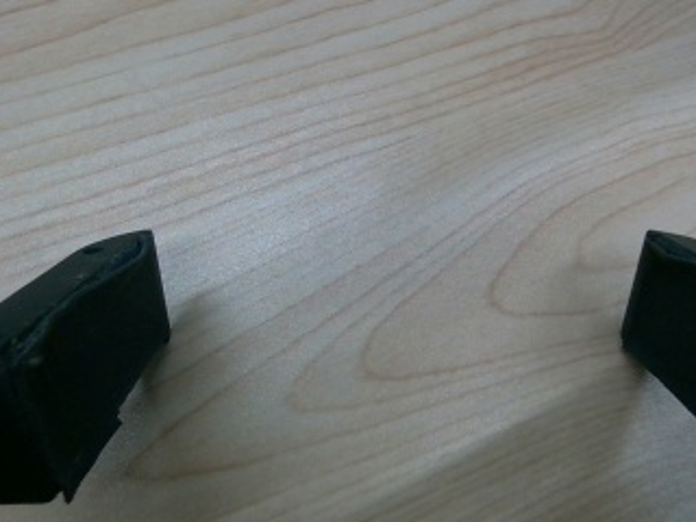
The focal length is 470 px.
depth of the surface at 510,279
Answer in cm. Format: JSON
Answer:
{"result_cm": 13.0}
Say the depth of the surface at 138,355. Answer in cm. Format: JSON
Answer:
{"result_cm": 8.5}
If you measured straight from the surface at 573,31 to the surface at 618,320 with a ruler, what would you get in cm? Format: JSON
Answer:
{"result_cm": 9.4}
